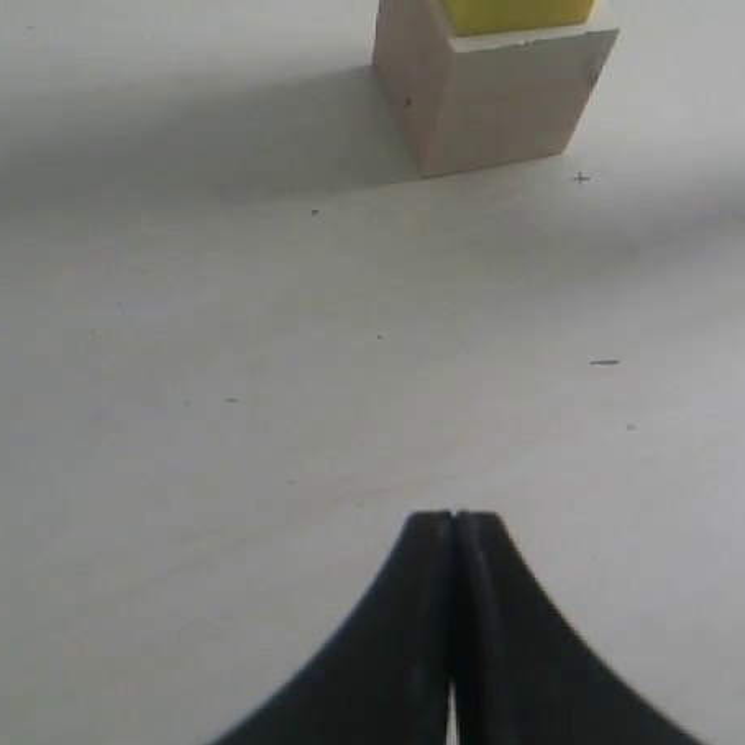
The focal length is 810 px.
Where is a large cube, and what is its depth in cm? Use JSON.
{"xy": [494, 99], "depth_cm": 36.0}
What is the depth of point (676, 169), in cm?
42.5
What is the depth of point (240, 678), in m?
0.279
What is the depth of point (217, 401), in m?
0.323
